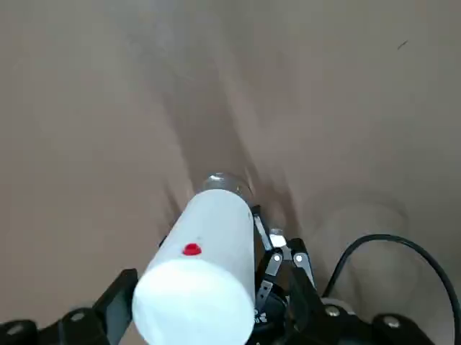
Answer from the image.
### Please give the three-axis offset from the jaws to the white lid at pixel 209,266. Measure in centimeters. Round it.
Left by 0 cm, up by 2 cm, back by 3 cm

